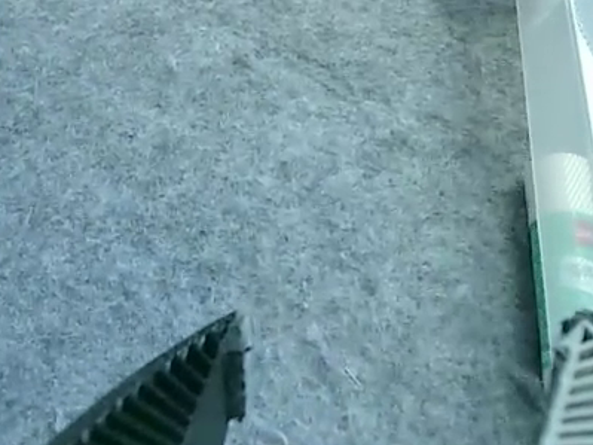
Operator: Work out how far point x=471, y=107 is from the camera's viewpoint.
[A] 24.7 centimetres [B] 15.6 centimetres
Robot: A
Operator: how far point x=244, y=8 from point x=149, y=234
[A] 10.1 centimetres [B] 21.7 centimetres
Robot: A
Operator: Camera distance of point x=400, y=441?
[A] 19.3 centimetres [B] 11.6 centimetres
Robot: A
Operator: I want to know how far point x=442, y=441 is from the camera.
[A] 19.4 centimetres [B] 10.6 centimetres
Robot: A
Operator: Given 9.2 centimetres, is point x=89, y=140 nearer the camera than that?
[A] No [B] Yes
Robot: A
